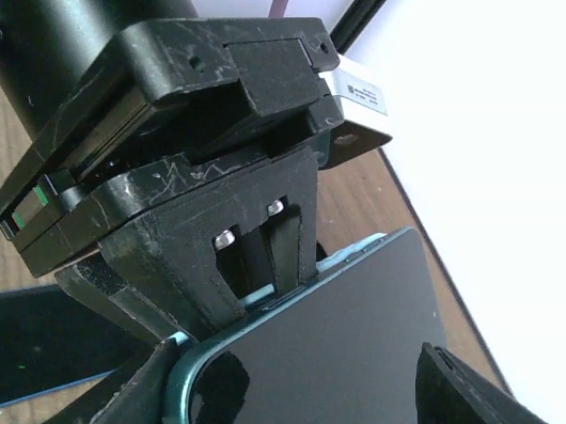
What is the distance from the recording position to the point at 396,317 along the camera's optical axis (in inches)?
6.29

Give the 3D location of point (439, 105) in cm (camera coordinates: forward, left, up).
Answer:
(57.5, -21.8, 14.9)

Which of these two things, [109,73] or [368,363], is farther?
[368,363]

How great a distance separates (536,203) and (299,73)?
1.589 ft

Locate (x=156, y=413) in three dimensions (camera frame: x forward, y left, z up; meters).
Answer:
(0.076, 0.023, -0.037)

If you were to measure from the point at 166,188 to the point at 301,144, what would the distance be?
0.046 meters

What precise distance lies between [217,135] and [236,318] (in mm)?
46

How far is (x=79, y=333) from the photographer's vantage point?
28.5cm

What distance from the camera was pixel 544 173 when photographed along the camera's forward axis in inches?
18.53

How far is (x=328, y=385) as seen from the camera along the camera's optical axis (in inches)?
4.57

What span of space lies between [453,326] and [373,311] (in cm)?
41.1

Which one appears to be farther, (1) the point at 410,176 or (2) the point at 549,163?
(1) the point at 410,176

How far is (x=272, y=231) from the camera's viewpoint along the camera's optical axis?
0.426 feet

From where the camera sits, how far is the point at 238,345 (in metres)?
0.090

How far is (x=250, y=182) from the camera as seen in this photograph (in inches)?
4.21

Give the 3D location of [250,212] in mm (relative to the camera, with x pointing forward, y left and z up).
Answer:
(107, 8, 0)

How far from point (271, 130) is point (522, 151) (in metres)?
0.481

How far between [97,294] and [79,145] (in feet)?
0.138

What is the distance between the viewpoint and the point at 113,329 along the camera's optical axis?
11.69 inches

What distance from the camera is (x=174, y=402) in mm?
77

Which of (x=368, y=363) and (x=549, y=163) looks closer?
(x=368, y=363)

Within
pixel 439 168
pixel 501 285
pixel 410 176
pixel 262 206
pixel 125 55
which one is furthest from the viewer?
pixel 410 176

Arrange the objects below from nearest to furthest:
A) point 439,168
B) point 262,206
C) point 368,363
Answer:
point 262,206, point 368,363, point 439,168
